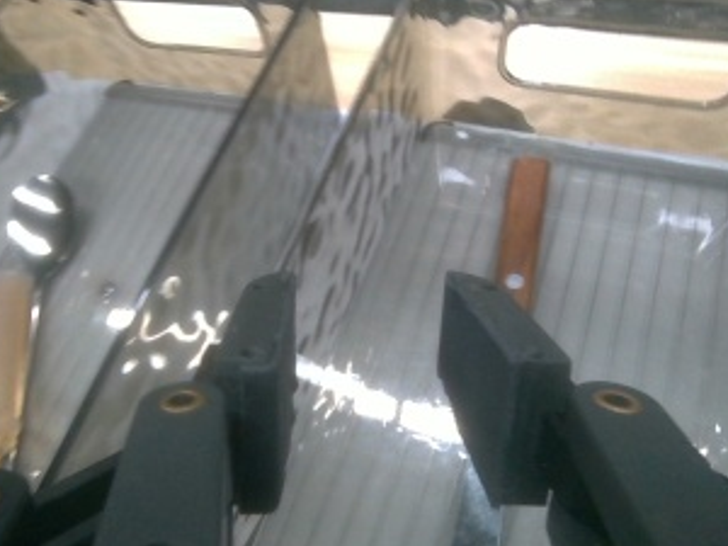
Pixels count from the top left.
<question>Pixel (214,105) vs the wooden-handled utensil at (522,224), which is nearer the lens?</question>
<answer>The wooden-handled utensil at (522,224) is the nearer one.</answer>
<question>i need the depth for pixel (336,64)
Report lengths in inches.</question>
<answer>Estimated at 9.5 in.</answer>
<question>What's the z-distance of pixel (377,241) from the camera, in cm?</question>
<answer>It's about 23.0 cm away.</answer>
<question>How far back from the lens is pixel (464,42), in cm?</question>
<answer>Its depth is about 22.0 cm.</answer>
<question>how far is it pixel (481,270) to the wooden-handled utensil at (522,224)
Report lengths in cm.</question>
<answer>2.4 cm or so.</answer>
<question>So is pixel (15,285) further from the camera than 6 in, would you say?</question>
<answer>Yes.</answer>
